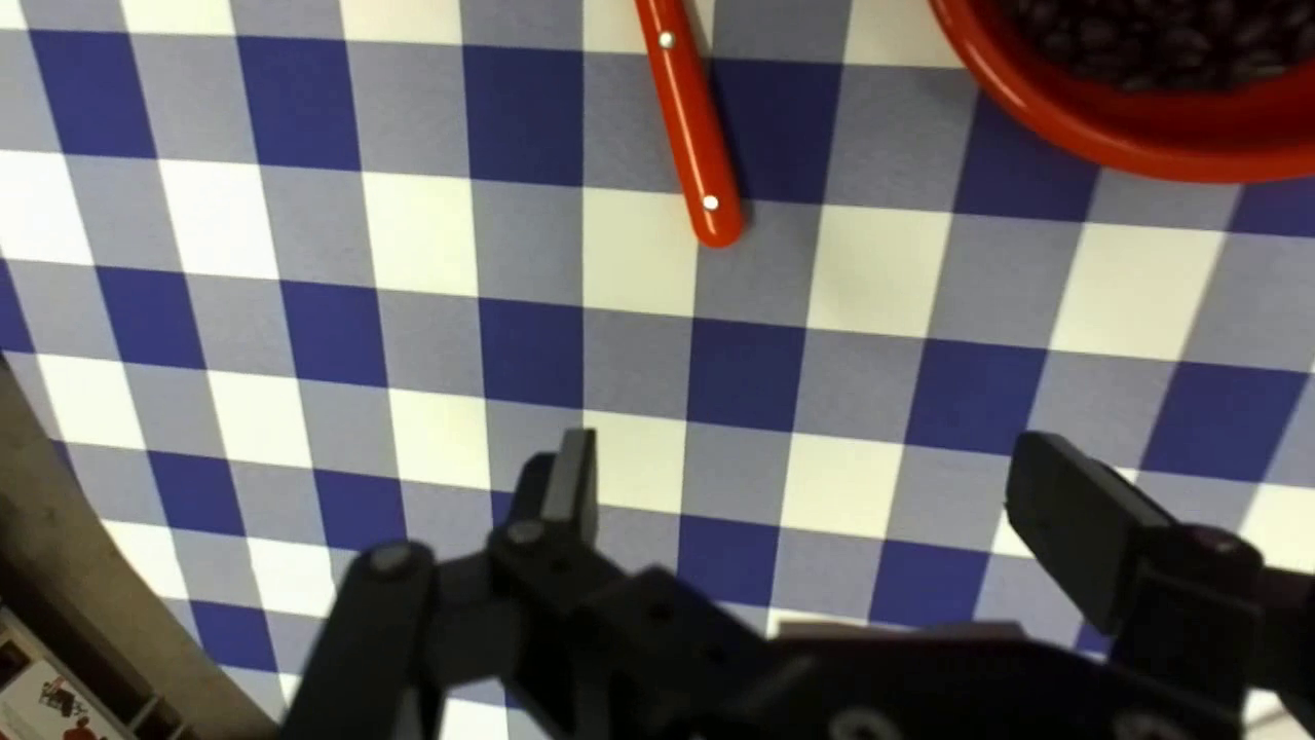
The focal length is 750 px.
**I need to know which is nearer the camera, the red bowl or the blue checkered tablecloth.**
The red bowl, I think.

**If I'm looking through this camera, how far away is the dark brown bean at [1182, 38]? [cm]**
19.3 cm or so.

